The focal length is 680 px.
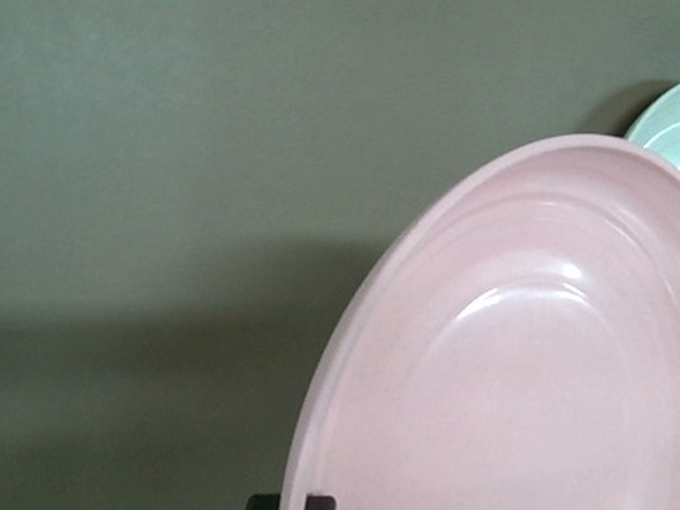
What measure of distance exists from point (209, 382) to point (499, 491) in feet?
0.642

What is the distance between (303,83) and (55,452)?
0.220m

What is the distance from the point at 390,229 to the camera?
0.381m

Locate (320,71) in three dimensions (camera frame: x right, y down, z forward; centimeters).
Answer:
(-1.0, -9.5, 35.7)

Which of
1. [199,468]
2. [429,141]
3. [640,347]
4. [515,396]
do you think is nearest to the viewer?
[515,396]

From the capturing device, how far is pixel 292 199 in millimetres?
357

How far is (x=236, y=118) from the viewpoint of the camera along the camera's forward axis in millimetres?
342

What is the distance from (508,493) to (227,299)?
196 mm

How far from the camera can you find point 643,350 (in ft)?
0.695

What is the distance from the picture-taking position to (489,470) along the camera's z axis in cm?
18.6

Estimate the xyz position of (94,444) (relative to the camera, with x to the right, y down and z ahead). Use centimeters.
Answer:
(-12.1, 9.3, 32.8)

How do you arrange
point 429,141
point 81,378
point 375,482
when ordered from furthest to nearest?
point 429,141
point 81,378
point 375,482

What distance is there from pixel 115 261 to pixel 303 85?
130mm

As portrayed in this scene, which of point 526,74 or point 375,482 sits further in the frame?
point 526,74

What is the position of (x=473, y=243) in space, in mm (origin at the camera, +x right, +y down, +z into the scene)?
(35, -3, 181)

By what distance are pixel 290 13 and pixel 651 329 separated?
23.4 cm

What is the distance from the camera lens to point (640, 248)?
204 millimetres

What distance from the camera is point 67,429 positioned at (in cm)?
32.3

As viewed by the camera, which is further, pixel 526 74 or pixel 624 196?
pixel 526 74

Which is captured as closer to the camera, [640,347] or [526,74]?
[640,347]

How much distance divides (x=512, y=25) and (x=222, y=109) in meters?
0.179

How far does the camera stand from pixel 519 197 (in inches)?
7.26

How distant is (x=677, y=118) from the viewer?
0.438 meters
